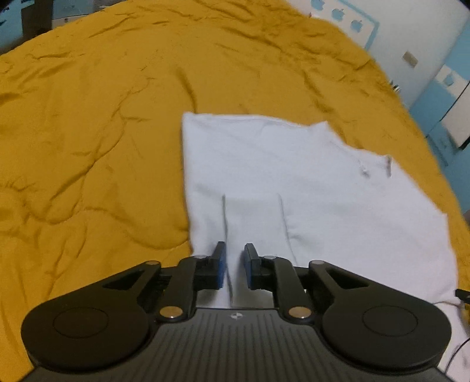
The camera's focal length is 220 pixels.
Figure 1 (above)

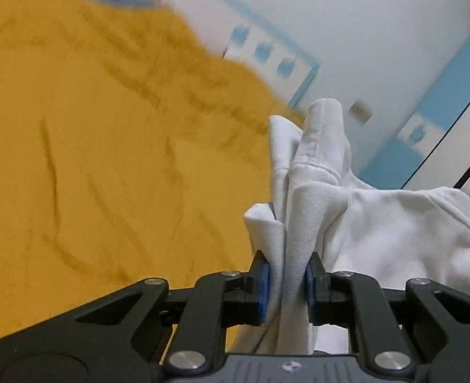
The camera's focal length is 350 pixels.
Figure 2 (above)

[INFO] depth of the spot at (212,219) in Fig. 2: 25.2 inches.
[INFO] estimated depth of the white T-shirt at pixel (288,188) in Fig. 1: 7.8 inches.
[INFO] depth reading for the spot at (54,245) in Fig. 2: 14.7 inches.
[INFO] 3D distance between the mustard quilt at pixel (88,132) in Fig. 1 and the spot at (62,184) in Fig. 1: 2.8 inches.
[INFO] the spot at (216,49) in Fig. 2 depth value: 69.3 inches.
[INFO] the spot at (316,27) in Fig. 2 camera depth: 71.2 inches.
